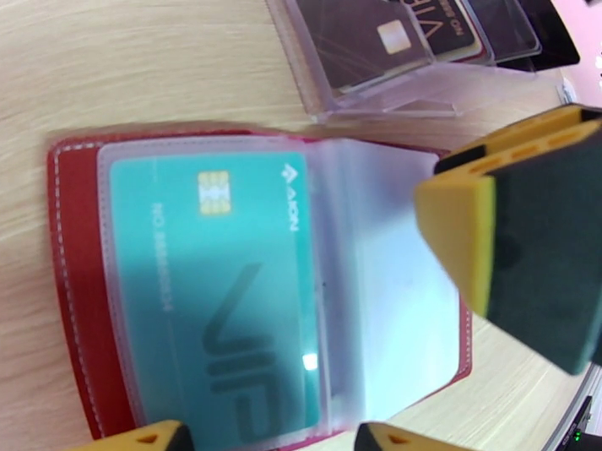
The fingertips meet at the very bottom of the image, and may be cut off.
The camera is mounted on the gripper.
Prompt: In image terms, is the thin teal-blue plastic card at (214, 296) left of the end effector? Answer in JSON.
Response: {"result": true}

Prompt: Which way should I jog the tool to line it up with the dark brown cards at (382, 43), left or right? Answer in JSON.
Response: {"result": "right"}

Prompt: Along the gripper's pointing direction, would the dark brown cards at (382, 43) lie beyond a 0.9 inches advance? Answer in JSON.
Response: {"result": true}

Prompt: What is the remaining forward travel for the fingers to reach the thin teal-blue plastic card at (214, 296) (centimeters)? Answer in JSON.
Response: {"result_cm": 2.0}

